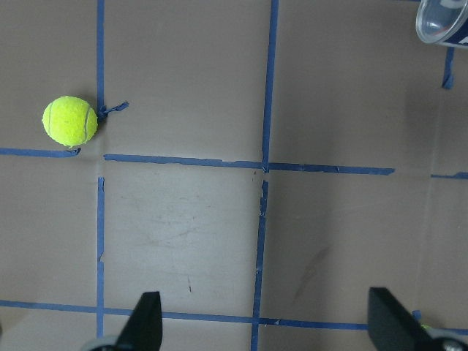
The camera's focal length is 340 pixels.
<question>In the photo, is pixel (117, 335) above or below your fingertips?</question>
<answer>below</answer>
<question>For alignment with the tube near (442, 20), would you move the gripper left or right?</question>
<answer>right</answer>
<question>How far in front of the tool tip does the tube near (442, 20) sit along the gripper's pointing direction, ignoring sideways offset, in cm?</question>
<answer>26.0 cm</answer>
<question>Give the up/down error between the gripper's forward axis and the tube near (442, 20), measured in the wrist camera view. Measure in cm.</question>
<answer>21.6 cm up</answer>
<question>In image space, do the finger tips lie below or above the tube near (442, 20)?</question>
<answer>below</answer>
